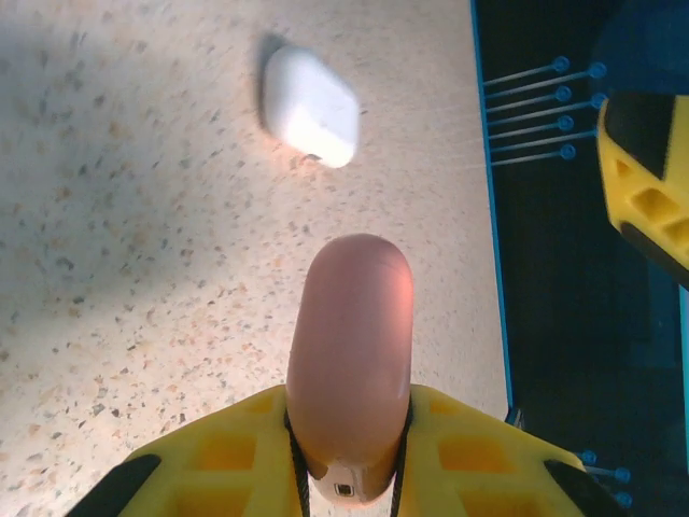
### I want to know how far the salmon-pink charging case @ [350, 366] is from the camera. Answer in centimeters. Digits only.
6.3

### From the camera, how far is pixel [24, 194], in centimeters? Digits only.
10.6

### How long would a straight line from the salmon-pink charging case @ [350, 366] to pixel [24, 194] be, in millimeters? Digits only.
99

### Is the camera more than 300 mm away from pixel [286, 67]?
No

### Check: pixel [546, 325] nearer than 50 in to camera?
Yes

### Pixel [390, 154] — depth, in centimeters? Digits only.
29.2

